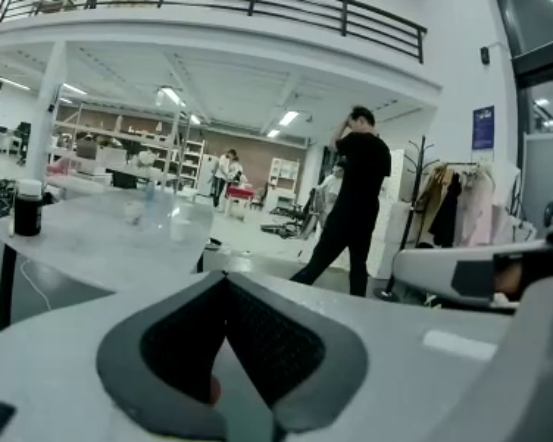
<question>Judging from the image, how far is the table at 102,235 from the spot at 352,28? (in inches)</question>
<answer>Roughly 139.4 inches.</answer>
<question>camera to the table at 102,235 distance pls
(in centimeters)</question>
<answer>Roughly 60.0 centimeters.</answer>
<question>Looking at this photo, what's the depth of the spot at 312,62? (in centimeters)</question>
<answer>Roughly 215.9 centimeters.</answer>
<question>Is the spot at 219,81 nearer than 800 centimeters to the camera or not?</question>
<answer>Yes.</answer>
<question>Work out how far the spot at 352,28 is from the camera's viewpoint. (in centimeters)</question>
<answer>Roughly 230.7 centimeters.</answer>
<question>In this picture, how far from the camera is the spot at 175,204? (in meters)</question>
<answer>Roughly 1.303 meters.</answer>
